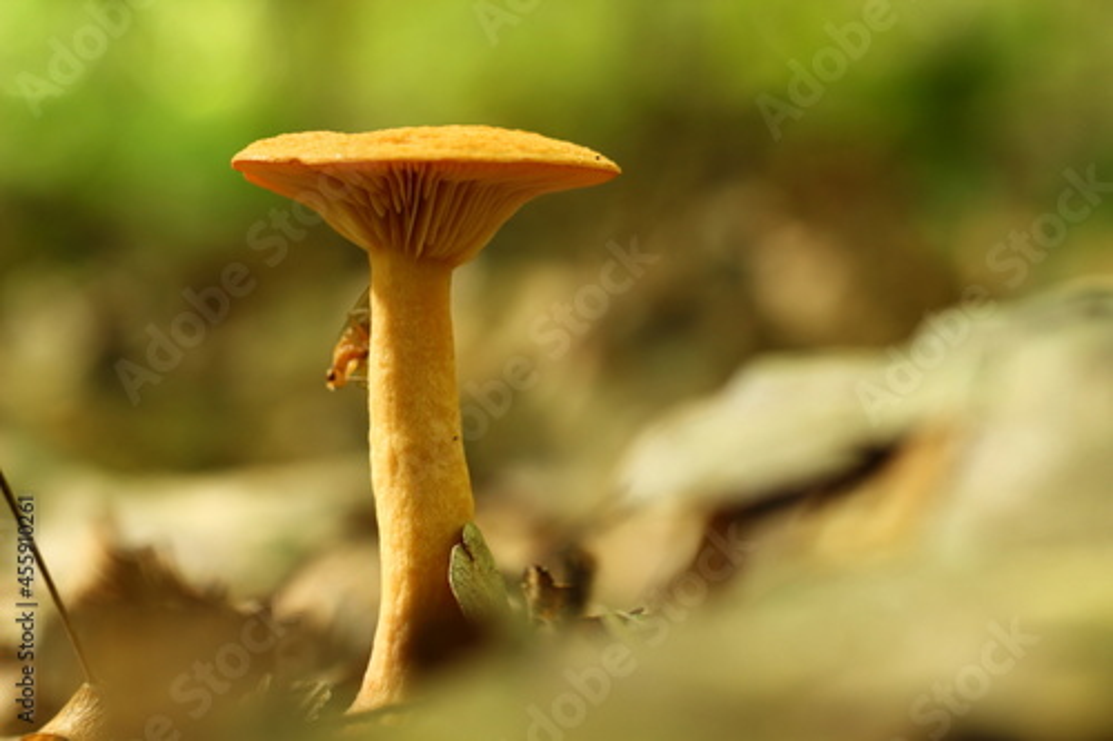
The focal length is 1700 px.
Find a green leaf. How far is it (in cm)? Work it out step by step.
Position in the image: (477, 581)
Opposite edges: (464, 526), (490, 624)
Size in pixels = √((490 − 464)² + (624 − 526)²) = 101 px
True size ≈ 1.1 cm
Depth = focal length × true size ÷ size in pixels = 1700 × 1.1 ÷ 101 = 18.5 cm
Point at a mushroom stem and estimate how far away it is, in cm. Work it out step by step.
Position in the image: (415, 472)
Opposite edges: (406, 695), (415, 259)
Size in pixels = √((415 − 406)² + (695 − 259)²) = 436 px
True size ≈ 4.7 cm
Depth = focal length × true size ÷ size in pixels = 1700 × 4.7 ÷ 436 = 18.3 cm
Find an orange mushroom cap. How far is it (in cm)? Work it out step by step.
Position in the image: (419, 181)
Opposite edges: (232, 163), (611, 176)
Size in pixels = √((611 − 232)² + (176 − 163)²) = 379 px
True size ≈ 3.9 cm
Depth = focal length × true size ÷ size in pixels = 1700 × 3.9 ÷ 379 = 17.5 cm
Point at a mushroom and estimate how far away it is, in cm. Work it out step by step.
Position in the image: (415, 337)
Opposite edges: (410, 693), (419, 127)
Size in pixels = √((419 − 410)² + (693 − 127)²) = 566 px
True size ≈ 6.0 cm
Depth = focal length × true size ÷ size in pixels = 1700 × 6.0 ÷ 566 = 18.0 cm
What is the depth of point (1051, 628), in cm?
14.2
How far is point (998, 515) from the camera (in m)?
0.172
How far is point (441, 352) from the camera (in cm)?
18.4
